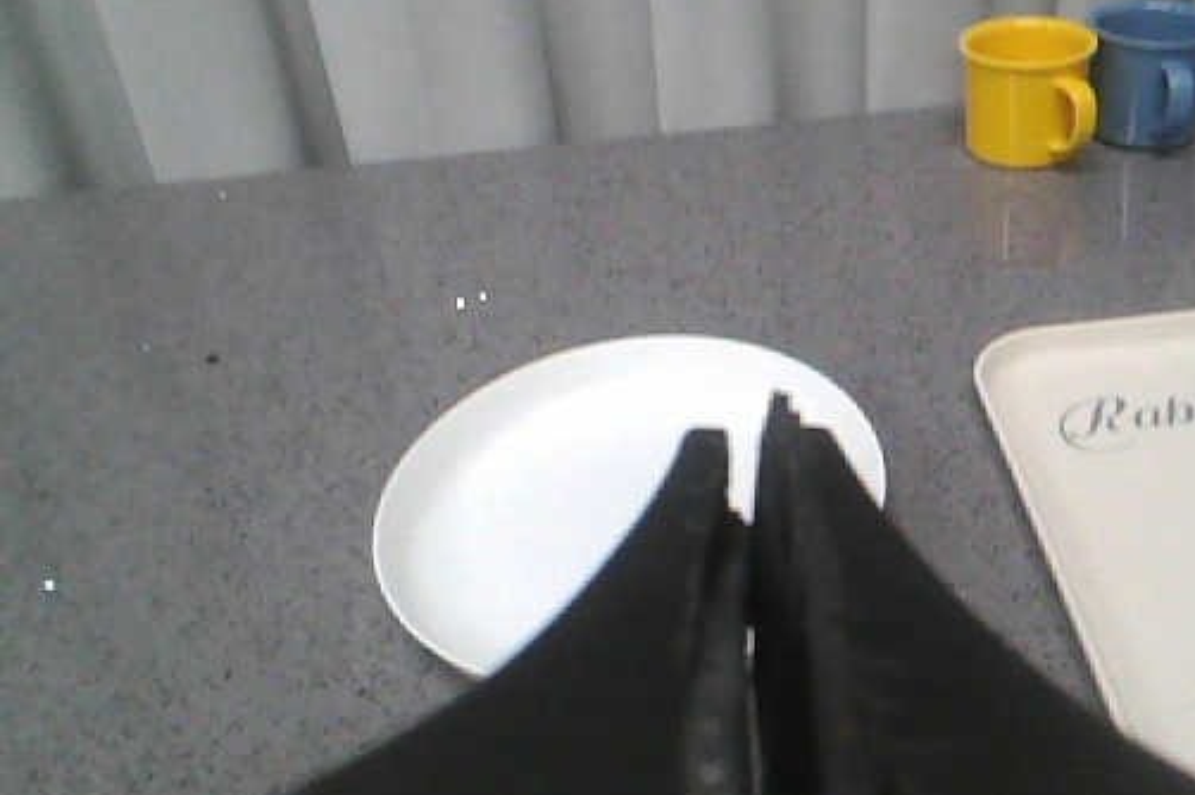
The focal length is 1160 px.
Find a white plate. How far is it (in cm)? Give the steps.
Position in the image: (536, 501)
Edge pixels: (376, 575), (831, 379)
Apparent size = √((831 − 376)² + (575 − 379)²) = 495 px
Physical size ≈ 18.5 cm
Distance from the camera = focal length × physical size ÷ apparent size = 1160 × 18.5 ÷ 495 = 43.4 cm
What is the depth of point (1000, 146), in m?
0.67
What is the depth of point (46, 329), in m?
0.60
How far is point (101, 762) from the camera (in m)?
0.37
